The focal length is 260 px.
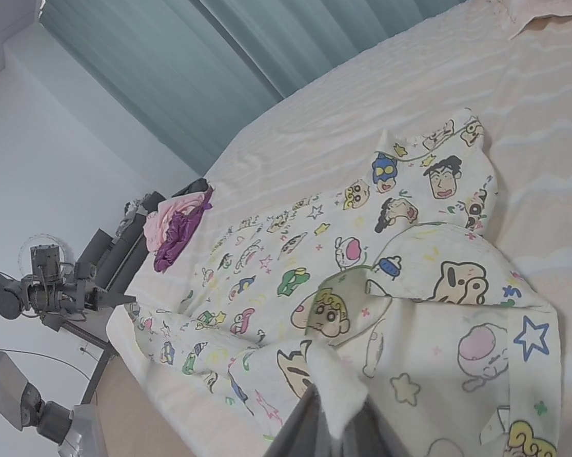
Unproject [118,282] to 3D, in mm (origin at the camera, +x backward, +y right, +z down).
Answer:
(-2241, -1557, 469)

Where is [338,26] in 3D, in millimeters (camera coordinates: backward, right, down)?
(-1257, 251, -1133)

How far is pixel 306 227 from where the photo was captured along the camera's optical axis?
397 millimetres

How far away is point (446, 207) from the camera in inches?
8.78

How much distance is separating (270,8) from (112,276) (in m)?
2.47

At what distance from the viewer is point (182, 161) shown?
285.5 cm

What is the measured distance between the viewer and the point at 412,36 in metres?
0.75

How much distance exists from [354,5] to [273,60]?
625 mm

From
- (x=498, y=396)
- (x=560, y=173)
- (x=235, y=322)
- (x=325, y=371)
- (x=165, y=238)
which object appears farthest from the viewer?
(x=165, y=238)

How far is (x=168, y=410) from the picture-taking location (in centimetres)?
35.2

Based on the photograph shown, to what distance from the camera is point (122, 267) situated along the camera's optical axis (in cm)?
234.8

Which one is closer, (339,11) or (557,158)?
(557,158)

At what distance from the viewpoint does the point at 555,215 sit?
14.2 centimetres

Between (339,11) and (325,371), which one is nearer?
(325,371)

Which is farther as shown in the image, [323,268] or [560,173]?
[323,268]

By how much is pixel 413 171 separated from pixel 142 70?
255.1 centimetres

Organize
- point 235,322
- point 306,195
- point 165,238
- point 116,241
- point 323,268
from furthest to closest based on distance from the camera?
point 116,241 > point 165,238 > point 306,195 > point 235,322 > point 323,268

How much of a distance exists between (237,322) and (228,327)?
21mm

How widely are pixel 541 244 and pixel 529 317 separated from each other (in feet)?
0.22

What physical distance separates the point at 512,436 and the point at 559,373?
4.5 centimetres

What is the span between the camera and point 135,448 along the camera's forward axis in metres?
1.20

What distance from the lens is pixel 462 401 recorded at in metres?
0.12

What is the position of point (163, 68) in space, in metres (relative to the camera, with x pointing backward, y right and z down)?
(-1.914, -1.023, -1.284)
